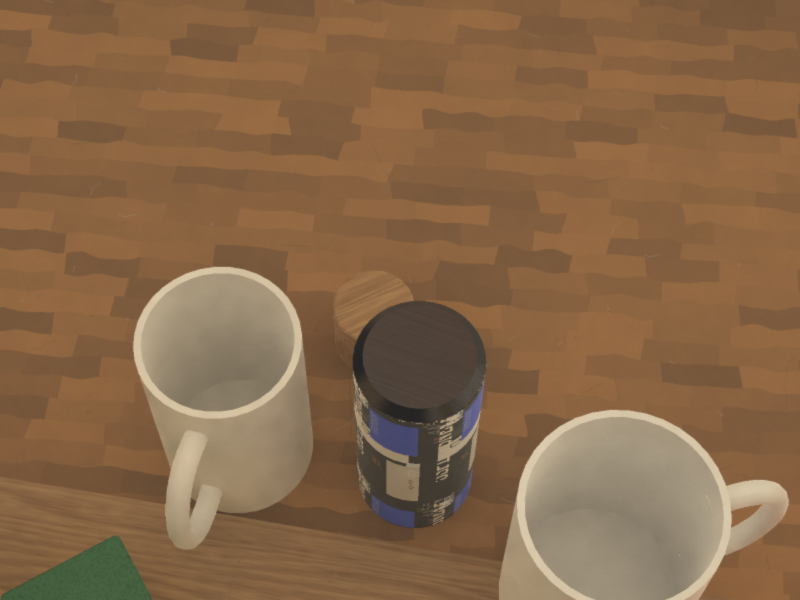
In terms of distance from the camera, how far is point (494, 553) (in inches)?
28.83

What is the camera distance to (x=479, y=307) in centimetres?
79.0

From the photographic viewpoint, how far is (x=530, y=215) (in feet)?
2.669

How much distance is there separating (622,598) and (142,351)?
0.792 feet

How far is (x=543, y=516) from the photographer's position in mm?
726

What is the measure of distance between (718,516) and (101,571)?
26.2 cm

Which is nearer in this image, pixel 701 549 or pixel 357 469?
pixel 701 549

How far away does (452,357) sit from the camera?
0.629m

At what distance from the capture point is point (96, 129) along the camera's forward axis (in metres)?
0.835

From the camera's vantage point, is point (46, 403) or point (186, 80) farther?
point (186, 80)

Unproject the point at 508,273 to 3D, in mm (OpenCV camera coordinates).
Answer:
(54, -13, 798)

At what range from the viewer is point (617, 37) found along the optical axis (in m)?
0.865

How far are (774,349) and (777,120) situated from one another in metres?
0.134

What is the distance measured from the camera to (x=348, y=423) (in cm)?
76.1

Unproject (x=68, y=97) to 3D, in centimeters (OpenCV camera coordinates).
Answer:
(-17.5, -10.7, 84.4)

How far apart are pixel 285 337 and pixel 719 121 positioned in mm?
284

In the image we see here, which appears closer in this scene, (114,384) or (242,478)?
(242,478)

